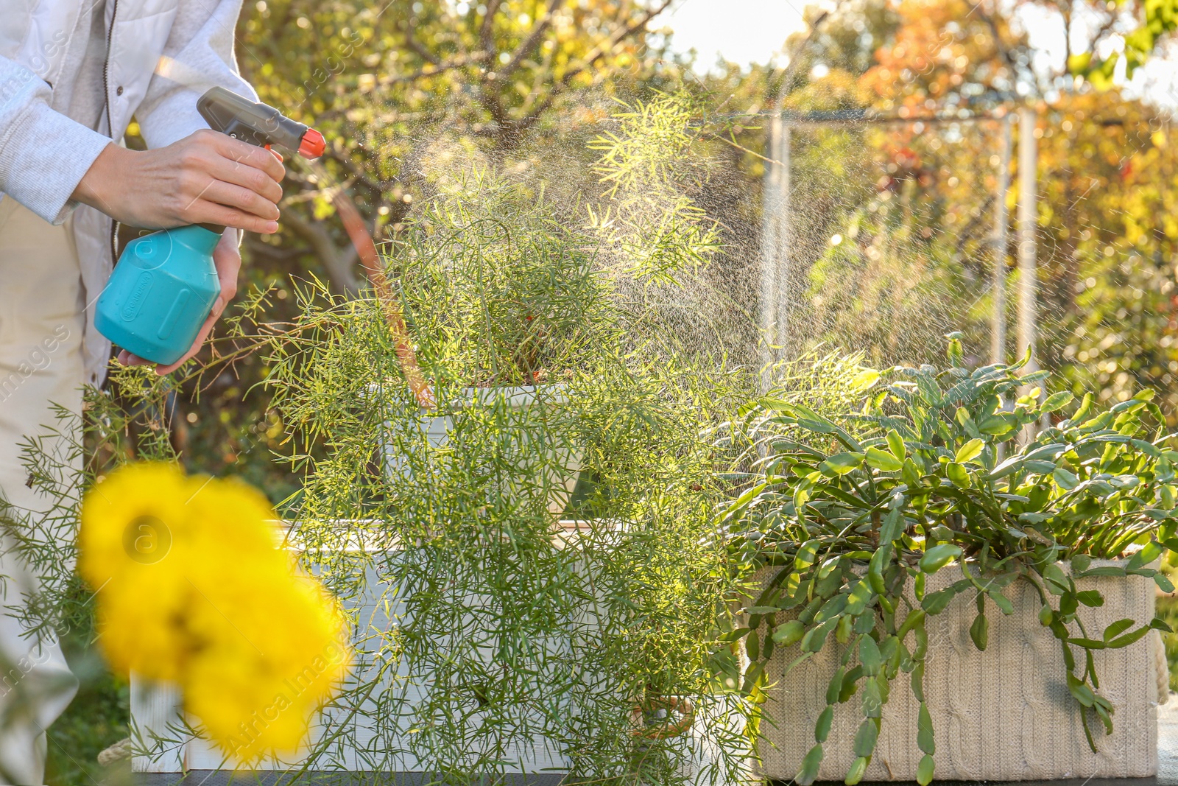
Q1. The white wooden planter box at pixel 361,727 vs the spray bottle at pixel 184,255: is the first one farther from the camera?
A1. Yes

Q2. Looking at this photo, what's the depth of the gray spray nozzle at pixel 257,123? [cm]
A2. 85.4 cm

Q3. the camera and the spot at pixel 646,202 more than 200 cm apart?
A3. No

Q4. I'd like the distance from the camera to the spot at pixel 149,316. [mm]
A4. 871 mm

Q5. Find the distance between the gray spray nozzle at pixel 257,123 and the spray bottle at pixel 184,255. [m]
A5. 0.107 m

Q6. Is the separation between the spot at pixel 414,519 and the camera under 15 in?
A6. No

